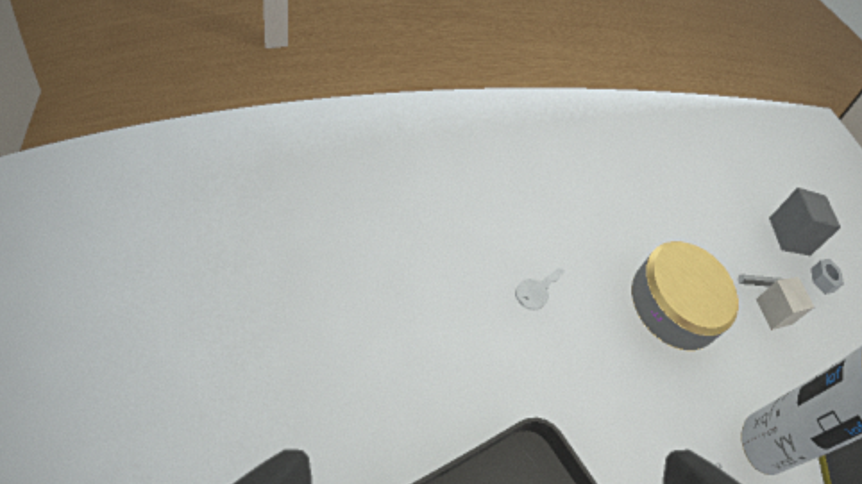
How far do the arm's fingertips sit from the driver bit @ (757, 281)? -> Approximately 0.411m.
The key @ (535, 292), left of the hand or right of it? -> Right.
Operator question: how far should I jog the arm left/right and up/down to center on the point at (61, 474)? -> Left 0.260m / down 0.090m.
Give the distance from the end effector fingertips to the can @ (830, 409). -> Approximately 0.266m.
